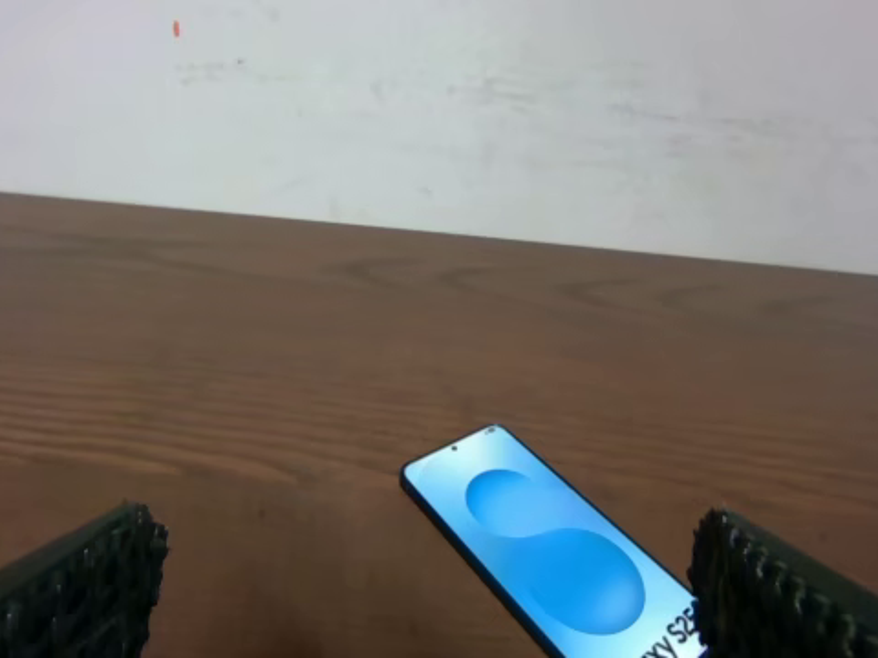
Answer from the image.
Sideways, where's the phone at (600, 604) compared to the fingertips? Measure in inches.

3.0 to the right

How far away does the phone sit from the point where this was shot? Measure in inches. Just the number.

10.3

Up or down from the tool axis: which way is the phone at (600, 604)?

down

